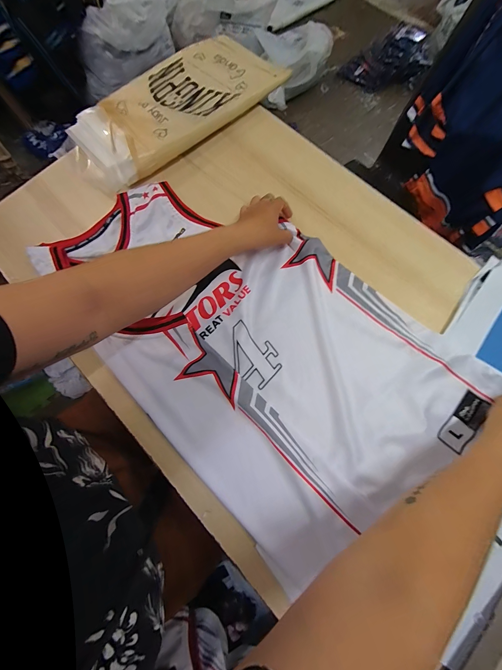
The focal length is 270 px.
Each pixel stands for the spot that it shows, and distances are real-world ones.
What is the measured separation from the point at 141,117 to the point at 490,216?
82.9cm

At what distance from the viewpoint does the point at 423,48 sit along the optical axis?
1.661 metres

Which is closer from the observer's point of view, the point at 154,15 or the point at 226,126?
the point at 226,126

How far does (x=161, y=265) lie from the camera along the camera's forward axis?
332 millimetres

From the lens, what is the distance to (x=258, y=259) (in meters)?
0.474

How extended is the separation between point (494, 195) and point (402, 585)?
0.827 metres

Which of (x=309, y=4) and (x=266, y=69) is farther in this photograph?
(x=309, y=4)

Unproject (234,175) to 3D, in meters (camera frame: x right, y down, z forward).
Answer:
(-0.031, -0.298, 0.529)

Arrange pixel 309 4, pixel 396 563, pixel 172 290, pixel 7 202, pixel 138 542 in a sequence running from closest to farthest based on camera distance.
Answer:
pixel 396 563, pixel 138 542, pixel 172 290, pixel 7 202, pixel 309 4

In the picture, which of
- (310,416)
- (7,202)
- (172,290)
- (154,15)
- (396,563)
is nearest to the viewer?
(396,563)

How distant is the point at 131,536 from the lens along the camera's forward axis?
0.840 ft

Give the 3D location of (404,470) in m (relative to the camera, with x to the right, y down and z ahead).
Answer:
(0.208, 0.185, 0.360)

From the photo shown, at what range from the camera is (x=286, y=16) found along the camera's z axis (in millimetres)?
1902

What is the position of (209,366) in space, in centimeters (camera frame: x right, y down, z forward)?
(-6.5, 5.0, 42.1)

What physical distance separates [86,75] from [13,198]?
3.971 ft

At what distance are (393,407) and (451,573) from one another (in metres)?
0.213

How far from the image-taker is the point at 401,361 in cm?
41.8

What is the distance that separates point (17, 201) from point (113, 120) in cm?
25.1

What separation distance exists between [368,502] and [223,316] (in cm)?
33.6

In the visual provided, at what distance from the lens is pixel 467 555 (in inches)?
8.49

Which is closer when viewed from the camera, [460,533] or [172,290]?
[460,533]

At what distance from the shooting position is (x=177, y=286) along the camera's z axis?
14.43 inches

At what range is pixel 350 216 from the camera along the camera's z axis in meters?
0.507
